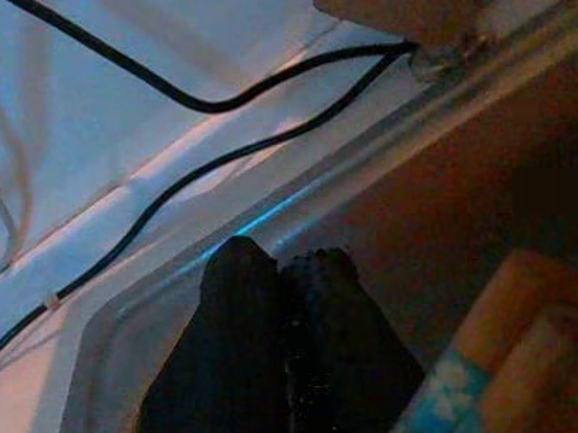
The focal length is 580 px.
> Which one is farther, camera-wise: the long sticks @ (469,420) or the spot at pixel (22,85)?
the spot at pixel (22,85)
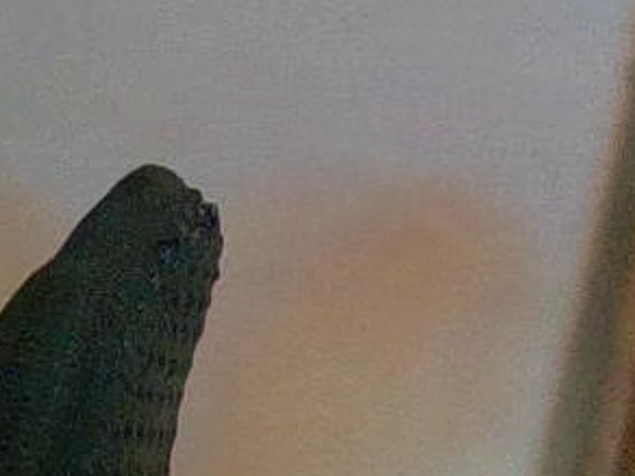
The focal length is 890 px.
> Which one is farther, camera-wise: the spot at pixel (483,287) or the spot at pixel (125,268)?
the spot at pixel (483,287)
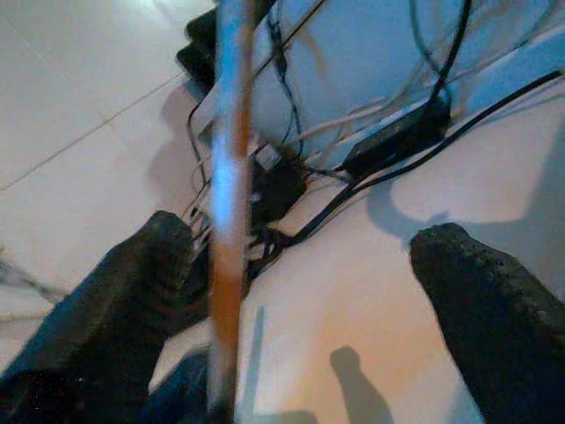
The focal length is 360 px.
> Which one is farther, camera-wise: the spot at pixel (18,177) or the spot at pixel (531,350)?
the spot at pixel (18,177)
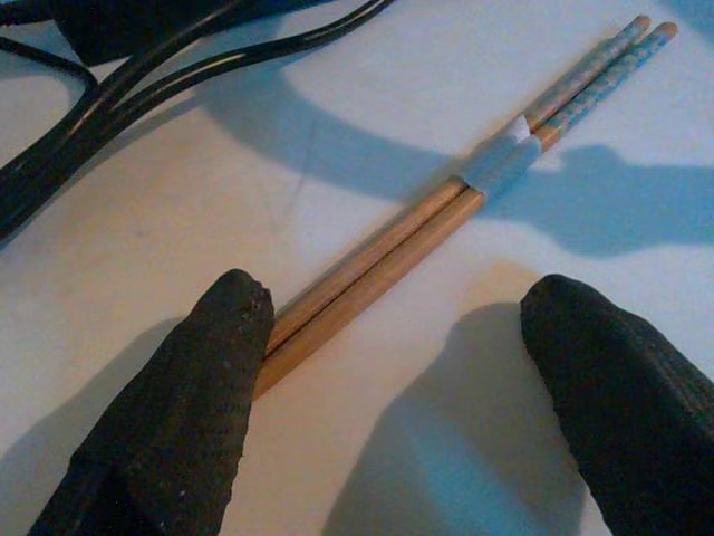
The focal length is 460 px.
> Which one is farther, camera-wise: the spot at pixel (438,187) or the spot at pixel (368,332)?
the spot at pixel (438,187)
